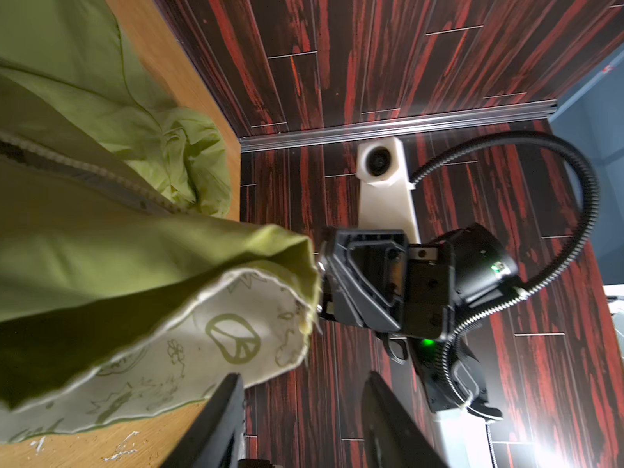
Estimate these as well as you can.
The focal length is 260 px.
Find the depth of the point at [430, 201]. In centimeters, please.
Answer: 77.8 centimetres
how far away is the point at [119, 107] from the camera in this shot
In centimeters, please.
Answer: 29.8 centimetres
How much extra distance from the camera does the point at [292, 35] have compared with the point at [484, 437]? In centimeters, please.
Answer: 23.7 centimetres
